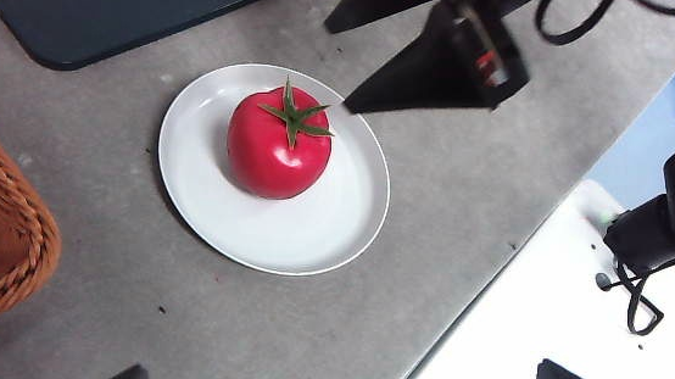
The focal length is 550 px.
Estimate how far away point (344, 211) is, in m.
0.461
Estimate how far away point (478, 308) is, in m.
0.481
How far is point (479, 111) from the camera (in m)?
0.577
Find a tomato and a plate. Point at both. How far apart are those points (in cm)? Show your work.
Tomato: at (279, 143), depth ≈ 39.4 cm
Plate: at (312, 232), depth ≈ 44.1 cm
Offset in the image plane ≈ 6.6 cm
Depth offset = 44.1 - 39.4 = 4.7 cm
Total distance = √(offset in the image plane² + depth offset²) = √(6.6² + 4.7²) = 8.1 cm
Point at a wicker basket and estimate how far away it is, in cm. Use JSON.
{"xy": [3, 243], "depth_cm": 32.0}
